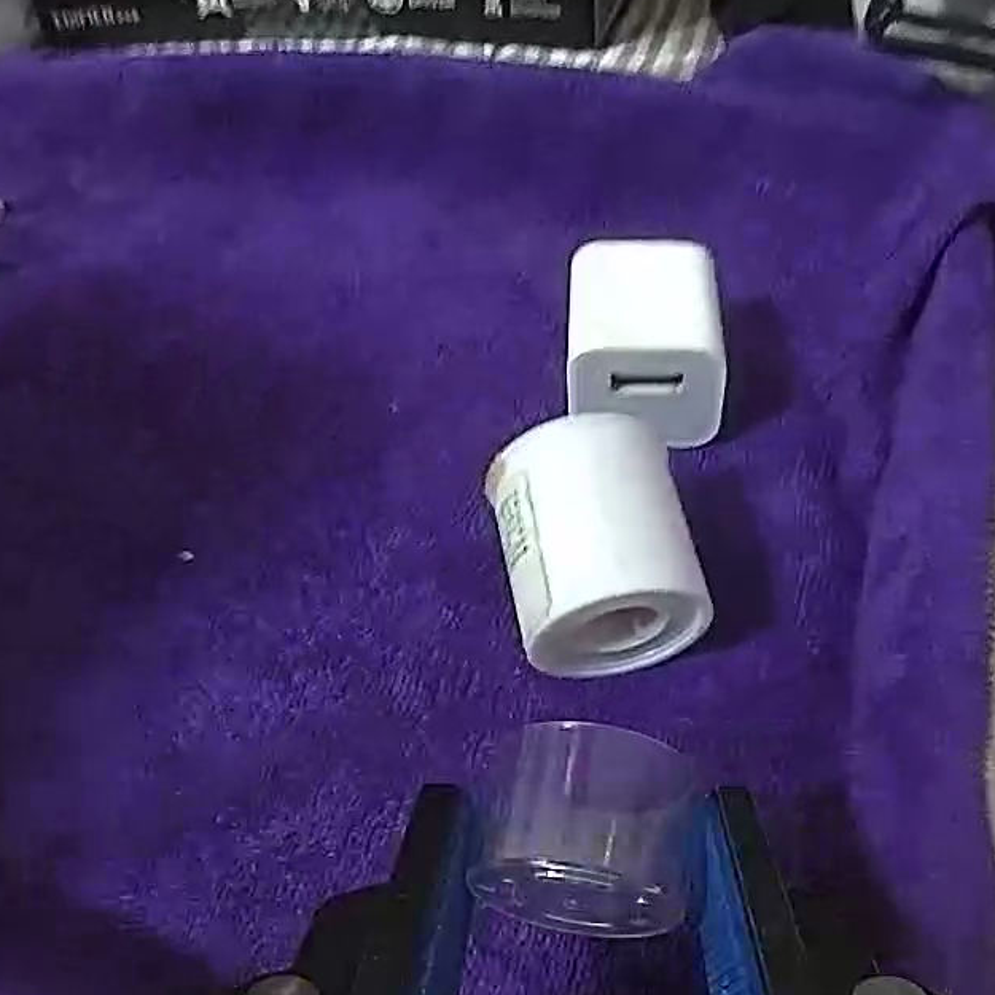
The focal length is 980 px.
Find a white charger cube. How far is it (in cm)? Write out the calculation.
Location: (640, 298)
Edge pixels: (569, 344), (723, 344)
Size in the image = 723 - 569 = 154 px
Real size ≈ 2.6 cm
Depth = focal length · real size / size in the image = 980 · 2.6 / 154 = 16.5 cm
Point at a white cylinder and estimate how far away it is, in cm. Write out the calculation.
Location: (578, 492)
Edge pixels: (558, 419), (630, 671)
Size in the image = √((630 - 558)² + (671 - 419)²) = 262 px
Real size ≈ 4.1 cm
Depth = focal length · real size / size in the image = 980 · 4.1 / 262 = 15.3 cm
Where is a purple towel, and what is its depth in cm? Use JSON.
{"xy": [91, 642], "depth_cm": 16.3}
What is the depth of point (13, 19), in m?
0.281
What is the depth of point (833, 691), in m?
0.154
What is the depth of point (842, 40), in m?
0.188
